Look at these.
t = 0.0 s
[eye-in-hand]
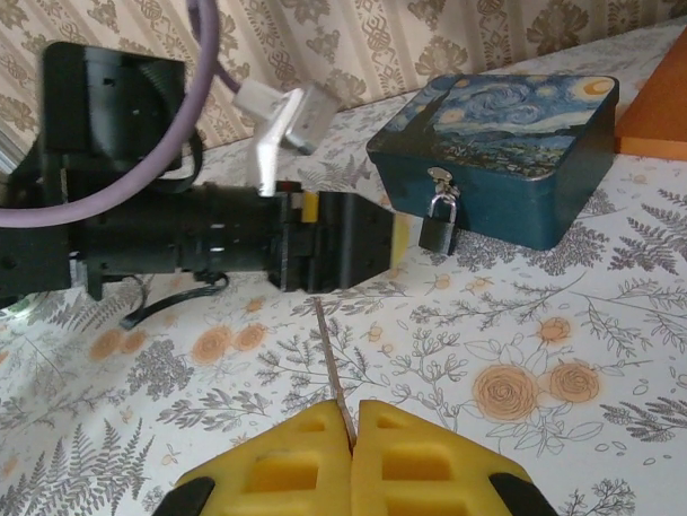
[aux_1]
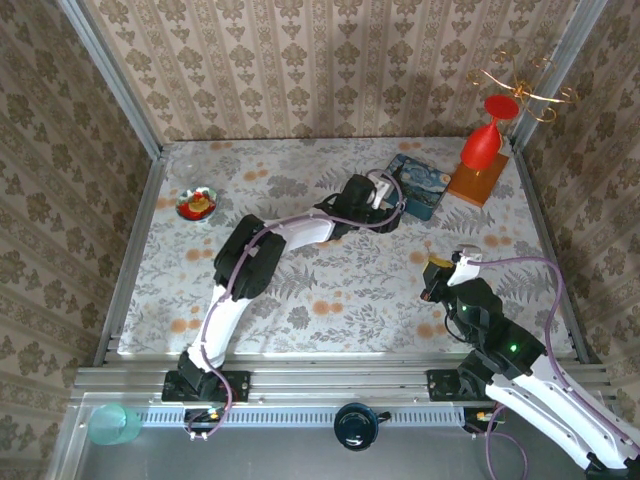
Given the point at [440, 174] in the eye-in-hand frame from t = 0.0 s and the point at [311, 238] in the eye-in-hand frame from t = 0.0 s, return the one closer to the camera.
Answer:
point at [311, 238] in the eye-in-hand frame from t = 0.0 s
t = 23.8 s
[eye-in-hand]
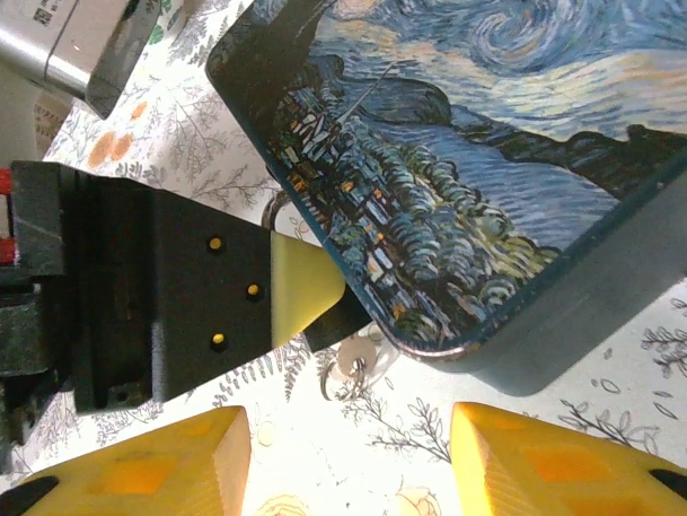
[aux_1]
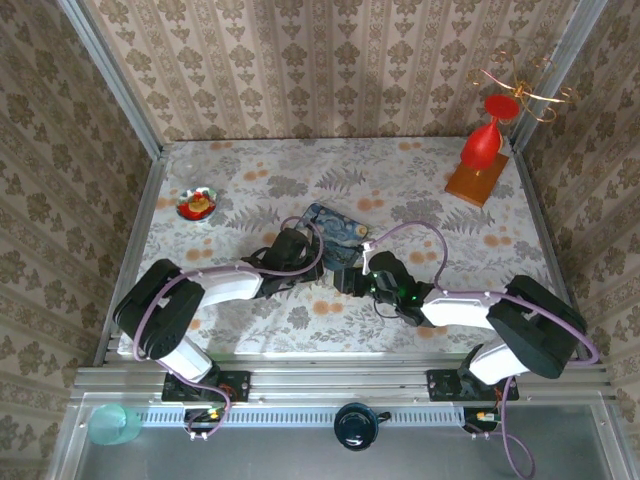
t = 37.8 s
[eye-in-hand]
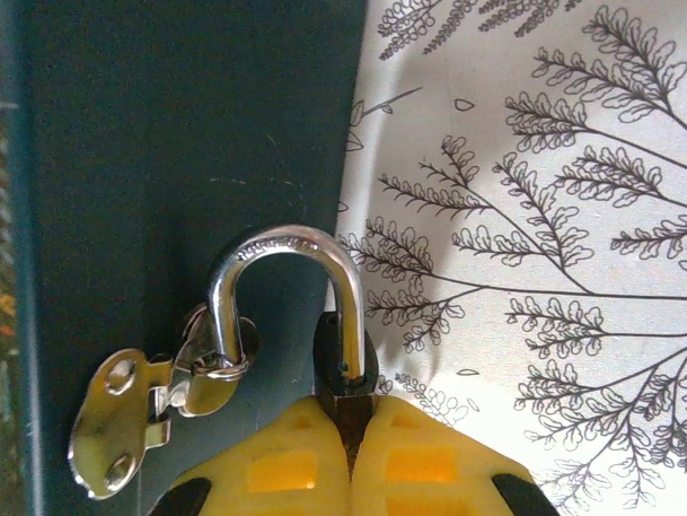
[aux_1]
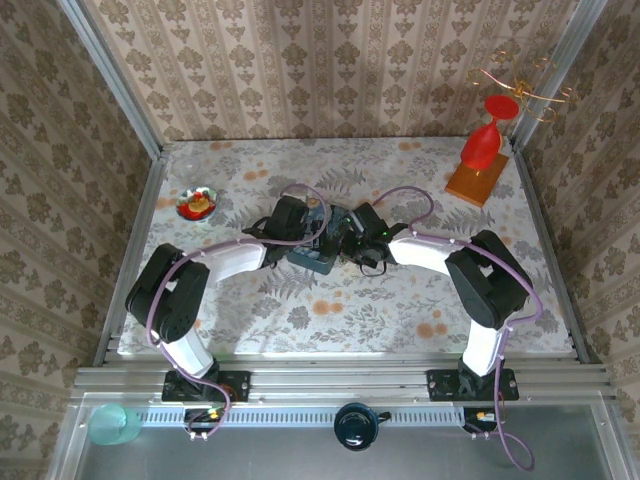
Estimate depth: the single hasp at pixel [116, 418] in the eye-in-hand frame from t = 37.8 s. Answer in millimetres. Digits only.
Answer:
75
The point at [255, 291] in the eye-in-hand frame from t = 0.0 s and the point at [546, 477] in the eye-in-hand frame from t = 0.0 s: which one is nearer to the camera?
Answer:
point at [546, 477] in the eye-in-hand frame from t = 0.0 s
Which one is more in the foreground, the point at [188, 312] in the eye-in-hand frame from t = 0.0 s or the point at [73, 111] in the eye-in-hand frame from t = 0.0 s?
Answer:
point at [73, 111] in the eye-in-hand frame from t = 0.0 s
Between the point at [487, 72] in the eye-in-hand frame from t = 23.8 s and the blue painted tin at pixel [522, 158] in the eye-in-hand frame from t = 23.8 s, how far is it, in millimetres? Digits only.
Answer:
26
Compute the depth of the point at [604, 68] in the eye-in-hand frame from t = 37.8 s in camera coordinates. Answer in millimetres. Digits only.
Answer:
81
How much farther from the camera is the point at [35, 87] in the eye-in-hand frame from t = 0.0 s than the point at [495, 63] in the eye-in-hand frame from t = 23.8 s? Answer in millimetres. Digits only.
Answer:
611
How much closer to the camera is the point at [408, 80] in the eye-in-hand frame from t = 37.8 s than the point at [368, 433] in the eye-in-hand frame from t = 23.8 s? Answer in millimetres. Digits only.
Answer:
67
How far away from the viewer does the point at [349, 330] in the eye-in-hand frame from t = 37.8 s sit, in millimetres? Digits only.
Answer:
86
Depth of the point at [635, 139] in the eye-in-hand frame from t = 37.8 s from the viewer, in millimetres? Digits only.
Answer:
81
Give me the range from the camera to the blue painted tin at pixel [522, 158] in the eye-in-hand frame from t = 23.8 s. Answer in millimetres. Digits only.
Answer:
92
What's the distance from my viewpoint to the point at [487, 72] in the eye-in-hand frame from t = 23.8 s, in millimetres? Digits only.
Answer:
104
